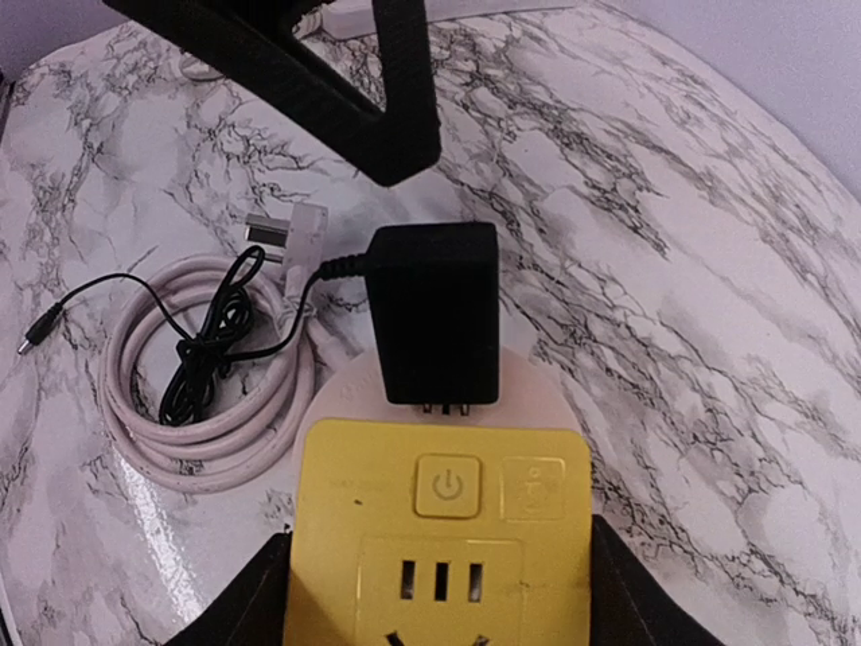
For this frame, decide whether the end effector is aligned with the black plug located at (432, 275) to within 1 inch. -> No
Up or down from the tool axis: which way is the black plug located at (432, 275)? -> In gripper coordinates, the vertical direction toward the black plug located at (432, 275) is up.
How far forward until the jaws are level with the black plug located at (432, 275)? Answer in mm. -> About 46 millimetres, forward only.
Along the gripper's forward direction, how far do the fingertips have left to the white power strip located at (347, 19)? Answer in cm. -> Approx. 34.5 centimetres.
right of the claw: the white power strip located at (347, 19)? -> No
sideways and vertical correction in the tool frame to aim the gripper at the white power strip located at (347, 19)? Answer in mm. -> It's 59 millimetres left and 168 millimetres up in the gripper's frame.
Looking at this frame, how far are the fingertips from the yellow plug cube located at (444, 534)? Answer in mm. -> roughly 17 millimetres
